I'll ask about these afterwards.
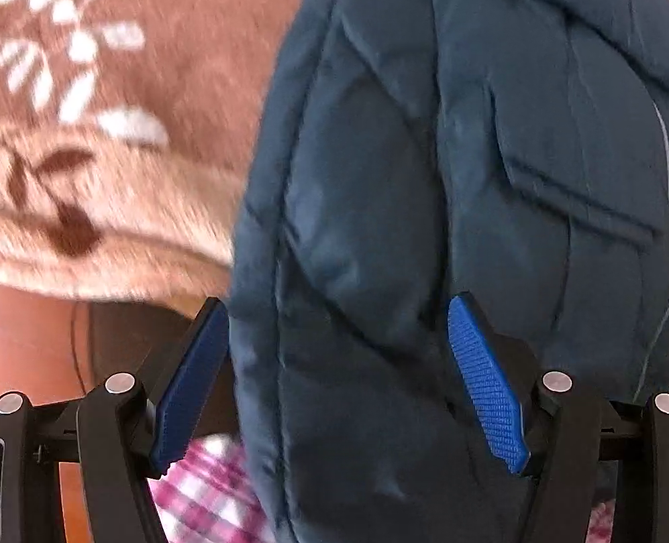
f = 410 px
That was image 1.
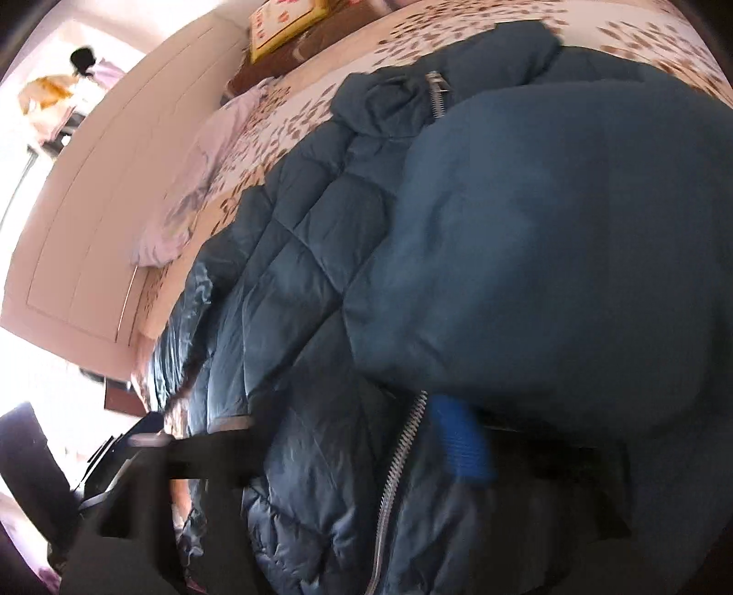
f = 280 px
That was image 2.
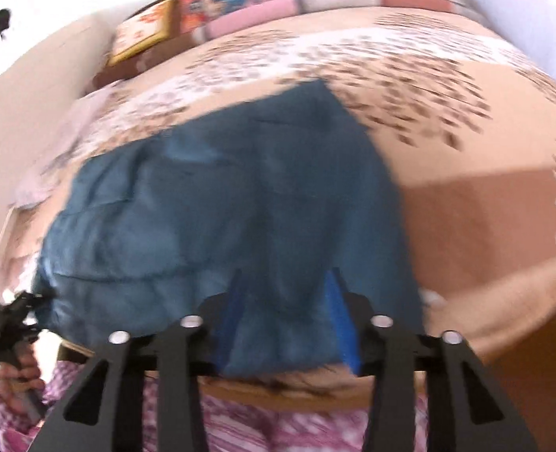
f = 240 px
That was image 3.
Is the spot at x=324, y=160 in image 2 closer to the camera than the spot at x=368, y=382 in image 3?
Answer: No
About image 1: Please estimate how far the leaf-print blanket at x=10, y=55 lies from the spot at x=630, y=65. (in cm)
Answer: 42.0
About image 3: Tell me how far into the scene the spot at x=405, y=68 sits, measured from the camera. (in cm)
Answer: 34.7
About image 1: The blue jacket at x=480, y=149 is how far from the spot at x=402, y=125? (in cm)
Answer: 3.7
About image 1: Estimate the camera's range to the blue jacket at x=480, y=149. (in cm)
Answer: 16.7
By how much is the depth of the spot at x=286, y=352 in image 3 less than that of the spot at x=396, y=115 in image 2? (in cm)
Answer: 3.3
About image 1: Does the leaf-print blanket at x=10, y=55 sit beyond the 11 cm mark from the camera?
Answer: Yes
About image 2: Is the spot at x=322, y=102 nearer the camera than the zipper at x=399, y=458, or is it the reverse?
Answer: zipper at x=399, y=458
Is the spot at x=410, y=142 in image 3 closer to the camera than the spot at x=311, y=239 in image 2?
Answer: No
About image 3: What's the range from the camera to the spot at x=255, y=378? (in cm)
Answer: 20.1
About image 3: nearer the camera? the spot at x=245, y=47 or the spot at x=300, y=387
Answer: spot at x=300, y=387
